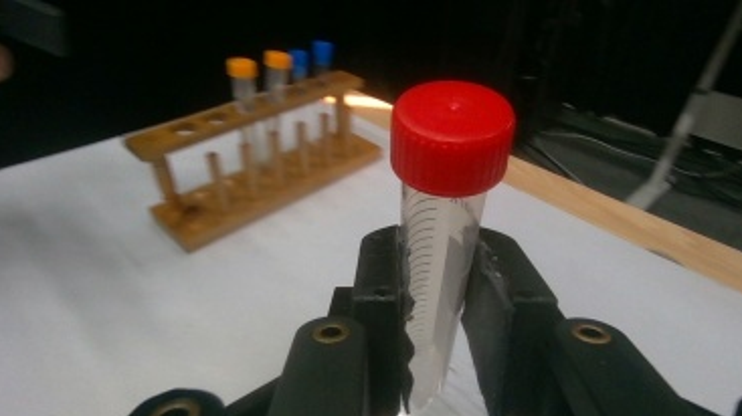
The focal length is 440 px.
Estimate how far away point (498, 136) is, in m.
0.06
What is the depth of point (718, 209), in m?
1.59
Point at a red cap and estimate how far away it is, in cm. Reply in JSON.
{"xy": [453, 116], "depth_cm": 5.8}
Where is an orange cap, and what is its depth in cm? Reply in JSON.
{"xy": [241, 67], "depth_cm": 37.5}
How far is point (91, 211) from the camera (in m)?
0.41
